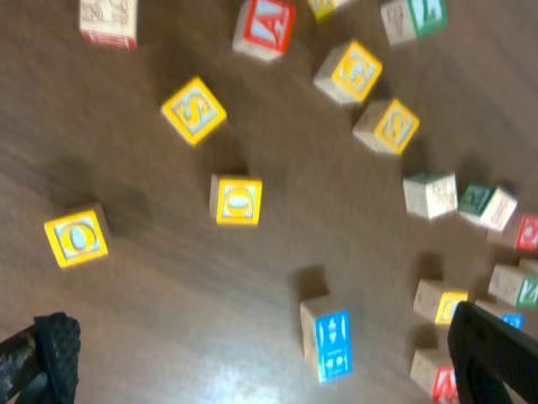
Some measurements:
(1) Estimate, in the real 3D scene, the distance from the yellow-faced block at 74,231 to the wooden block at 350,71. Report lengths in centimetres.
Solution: That's roughly 21.3 centimetres.
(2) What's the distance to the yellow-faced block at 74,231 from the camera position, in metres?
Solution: Looks like 0.227 metres.
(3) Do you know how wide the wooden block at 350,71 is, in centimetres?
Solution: I'd say 4.1 centimetres.
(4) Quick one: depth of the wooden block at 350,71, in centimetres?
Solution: About 25.4 centimetres.
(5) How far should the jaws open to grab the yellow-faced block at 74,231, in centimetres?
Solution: I'd say 3.2 centimetres.
